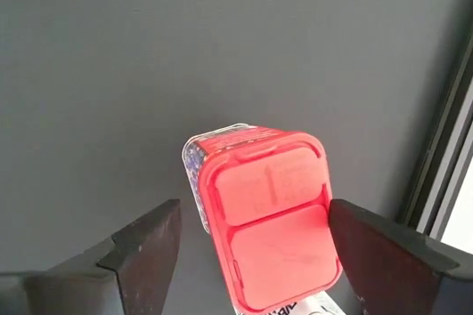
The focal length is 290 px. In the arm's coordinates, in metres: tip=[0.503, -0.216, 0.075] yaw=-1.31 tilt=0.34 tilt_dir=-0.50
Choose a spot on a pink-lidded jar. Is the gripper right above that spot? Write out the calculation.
Pink-lidded jar: pixel (270, 226)
Going straight down, the gripper lands at: (254, 210)
Offset right in the image ≈ 0.004 m
Offset up in the image ≈ -0.004 m
Image right, in the arm's axes = (cos(yaw), sin(yaw)) = (cos(-1.31), sin(-1.31)) = (0.258, -0.966)
Image up, in the arm's axes = (-sin(yaw), cos(yaw)) = (0.966, 0.258)
Move = offset right × image right + offset up × image up = 0.004 × (0.258, -0.966) + (-0.004) × (0.966, 0.258) = (-0.003, -0.005) m
Goal = tip + move = (0.503, -0.216) + (-0.003, -0.005) = (0.500, -0.221) m
Distance to move = √((-0.003)² + (-0.005)²) = 0.006 m
Lined up (within 0.02 m)? 0.006 < 0.02, so yes
